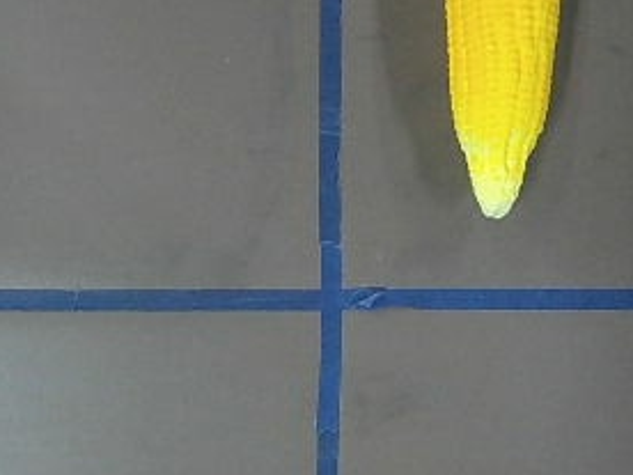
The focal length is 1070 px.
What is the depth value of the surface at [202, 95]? About 48.5cm.
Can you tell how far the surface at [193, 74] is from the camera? Roughly 48.5cm from the viewpoint.
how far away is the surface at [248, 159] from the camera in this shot About 48.8cm from the camera.
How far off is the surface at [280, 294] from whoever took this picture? The depth is 49.1cm.
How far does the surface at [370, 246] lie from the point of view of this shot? 49.3cm or so.
